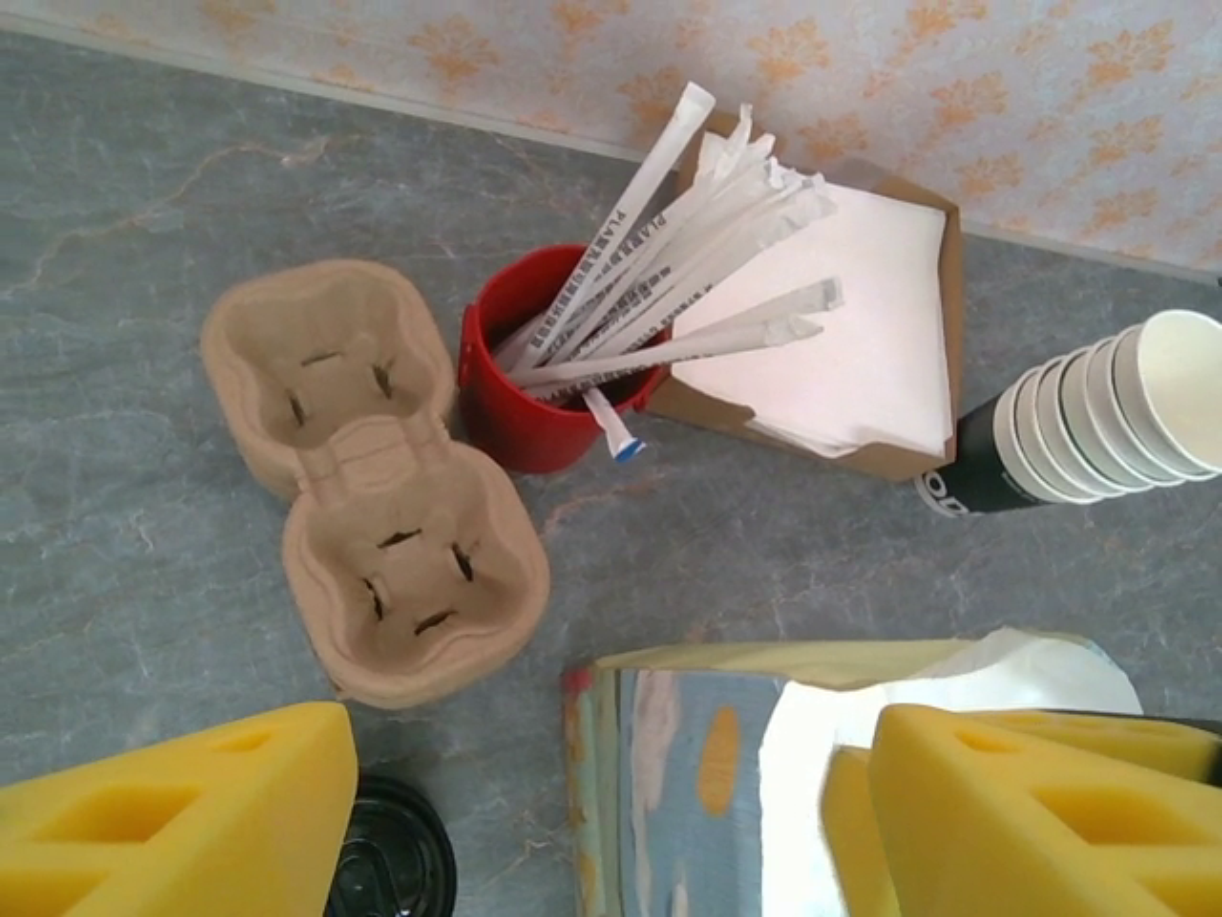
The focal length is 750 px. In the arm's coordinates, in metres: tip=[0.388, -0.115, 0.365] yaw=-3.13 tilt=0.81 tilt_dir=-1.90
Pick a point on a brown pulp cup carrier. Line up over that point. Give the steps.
Brown pulp cup carrier: pixel (373, 507)
Spot straight below the gripper: (427, 705)
Error right in the picture: about -0.029 m
Error up in the picture: about 0.087 m
Picture right, in the arm's axes = (cos(yaw), sin(yaw)) = (cos(-3.13), sin(-3.13)) = (-1.000, -0.012)
Picture up, in the arm's axes = (-sin(yaw), cos(yaw)) = (0.012, -1.000)
Move = error right * picture right + error up * picture up = -0.029 * (-1.000, -0.012) + 0.087 * (0.012, -1.000) = (0.030, -0.087) m
New position = tip + move = (0.388, -0.115) + (0.030, -0.087) = (0.418, -0.202) m
Distance to move = sqrt(0.030^2 + (-0.087)^2) = 0.092 m
Lined up before the move (within 0.02 m)? 0.092 >= 0.02, so no
